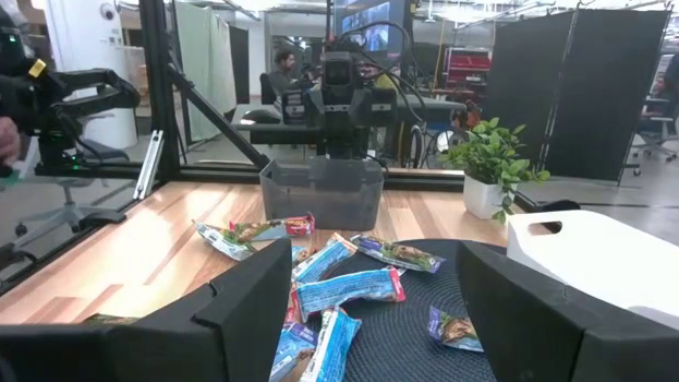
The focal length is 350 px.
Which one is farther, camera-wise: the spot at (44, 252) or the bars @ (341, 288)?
the spot at (44, 252)
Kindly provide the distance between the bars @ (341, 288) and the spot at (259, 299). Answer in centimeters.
30.5 cm
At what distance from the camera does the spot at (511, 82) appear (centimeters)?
390.5 cm
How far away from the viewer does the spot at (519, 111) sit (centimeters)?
386.0 cm
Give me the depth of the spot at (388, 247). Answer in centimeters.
47.6 cm
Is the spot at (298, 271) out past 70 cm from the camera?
no
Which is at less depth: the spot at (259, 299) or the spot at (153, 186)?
the spot at (259, 299)
